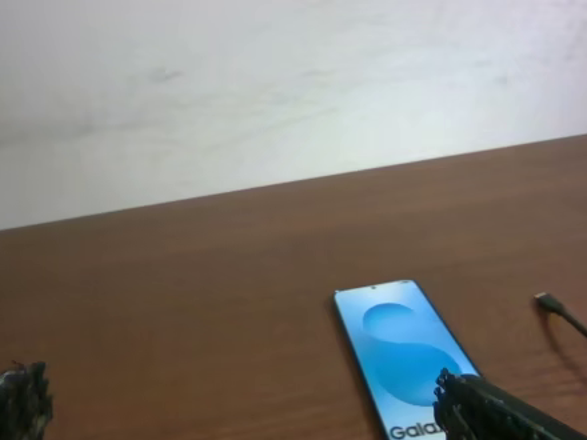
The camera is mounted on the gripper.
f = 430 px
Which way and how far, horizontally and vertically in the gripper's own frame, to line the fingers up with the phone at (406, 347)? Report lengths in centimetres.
The in-plane displacement from the gripper axis to the phone at (406, 347) amounts to 11.4 centimetres to the right and 13.8 centimetres down.
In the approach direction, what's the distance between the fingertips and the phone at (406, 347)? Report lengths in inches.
Looks like 7.1 inches.
